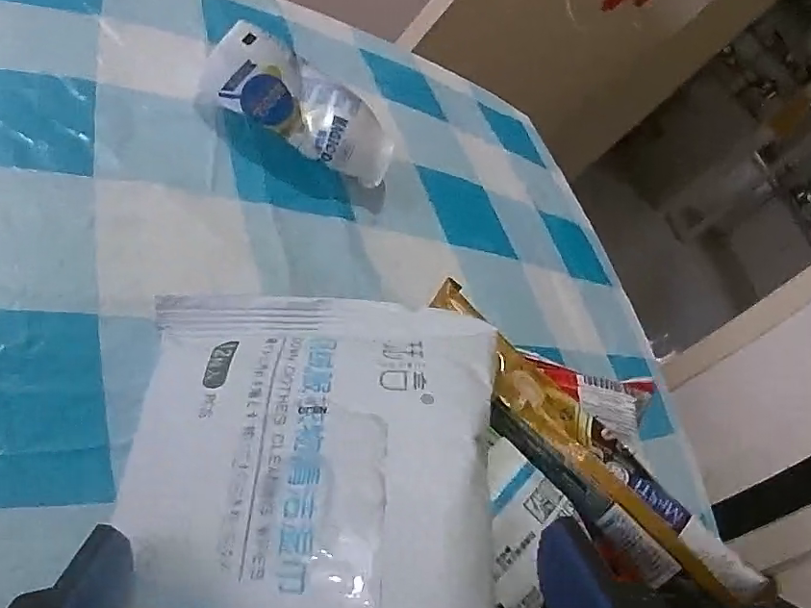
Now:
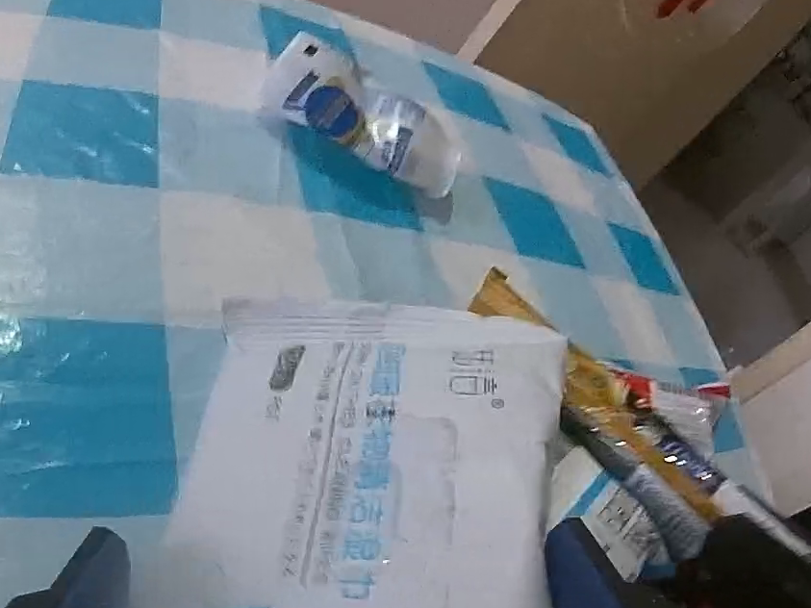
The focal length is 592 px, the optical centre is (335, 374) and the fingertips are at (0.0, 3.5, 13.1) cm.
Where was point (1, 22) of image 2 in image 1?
out of view
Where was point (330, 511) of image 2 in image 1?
[264, 506]
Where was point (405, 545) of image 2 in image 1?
[338, 539]
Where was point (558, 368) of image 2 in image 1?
[488, 361]
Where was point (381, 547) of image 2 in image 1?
[315, 540]
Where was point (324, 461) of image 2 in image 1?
[257, 457]
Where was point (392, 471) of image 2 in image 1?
[323, 466]
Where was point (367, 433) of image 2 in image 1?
[300, 428]
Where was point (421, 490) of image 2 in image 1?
[353, 484]
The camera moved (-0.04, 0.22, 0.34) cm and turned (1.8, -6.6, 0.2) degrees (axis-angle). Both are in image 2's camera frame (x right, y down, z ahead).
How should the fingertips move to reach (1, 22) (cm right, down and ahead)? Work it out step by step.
Same point in image 1: out of view, so can't triangulate
Estimated depth ≈ 19.6 cm
Right of the camera ≈ -14.8 cm
Down from the camera ≈ -15.5 cm
Offset = (right, down, depth) − fingertips = (-14.8, -15.5, 19.6) − (0.0, 3.5, 13.1) = (-14.8, -19.0, 6.5) cm
If I closed now, would that point be between the fingertips? no
